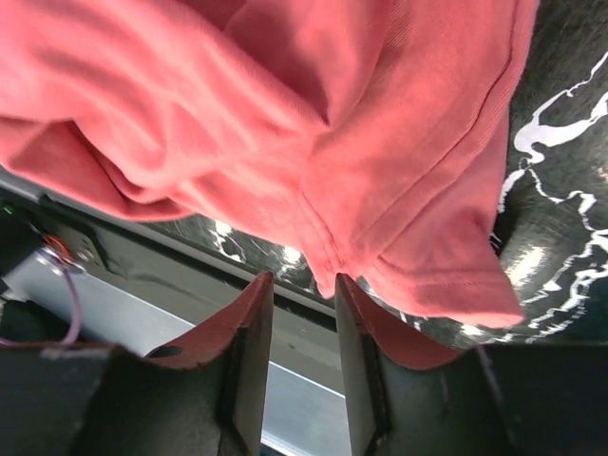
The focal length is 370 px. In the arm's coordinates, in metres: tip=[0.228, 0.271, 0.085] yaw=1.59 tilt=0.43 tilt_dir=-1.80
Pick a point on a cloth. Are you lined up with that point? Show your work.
Cloth: pixel (292, 165)
Spot straight below the gripper: (331, 232)
Offset right in the image ≈ -0.034 m
Offset up in the image ≈ 0.009 m
Image right, in the arm's axes = (cos(yaw), sin(yaw)) = (cos(1.59), sin(1.59)) = (-0.019, 1.000)
Image up, in the arm's axes = (-sin(yaw), cos(yaw)) = (-1.000, -0.019)
Move = offset right * image right + offset up * image up = -0.034 * (-0.019, 1.000) + 0.009 * (-1.000, -0.019) = (-0.008, -0.034) m
Target = tip + move = (0.228, 0.271) + (-0.008, -0.034) = (0.220, 0.237) m
Distance to move = sqrt((-0.008)^2 + (-0.034)^2) = 0.035 m
Lined up (within 0.02 m)? 0.035 >= 0.02, so no
